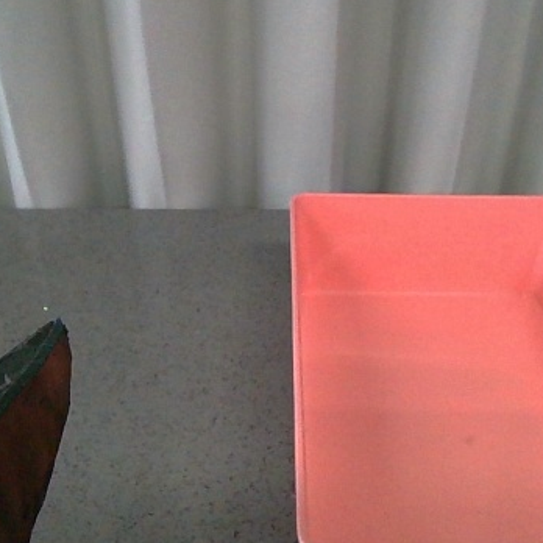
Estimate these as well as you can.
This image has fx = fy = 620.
Prompt: Where in the image can you see the bin?
Response: [453, 414]

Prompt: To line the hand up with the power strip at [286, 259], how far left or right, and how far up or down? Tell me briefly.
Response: No power strip in view, so I can't say.

